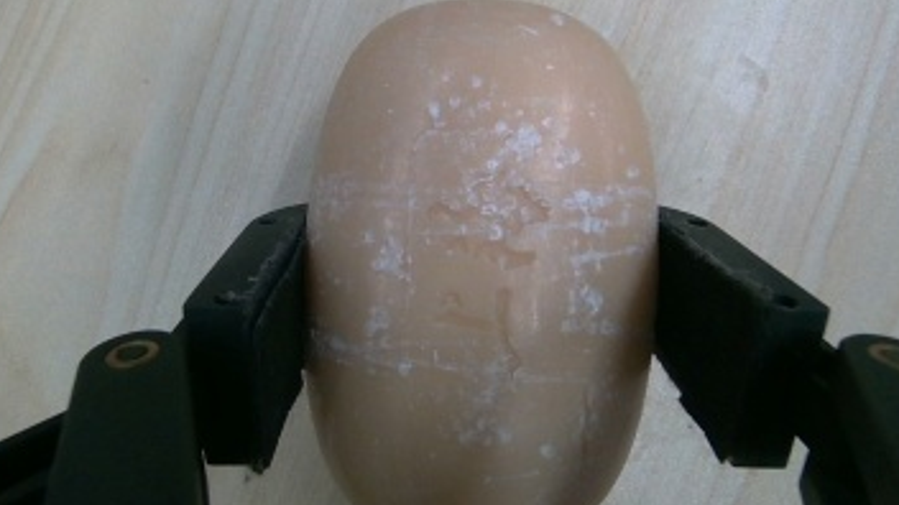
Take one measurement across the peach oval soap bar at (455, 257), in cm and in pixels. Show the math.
Physical size ≈ 5.1 cm
Edge pixels: (309, 255), (654, 260)
Size in pixels = √((654 - 309)² + (260 - 255)²) = 345 px
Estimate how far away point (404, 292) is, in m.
0.074
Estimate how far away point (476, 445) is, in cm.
7.3
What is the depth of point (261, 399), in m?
0.069
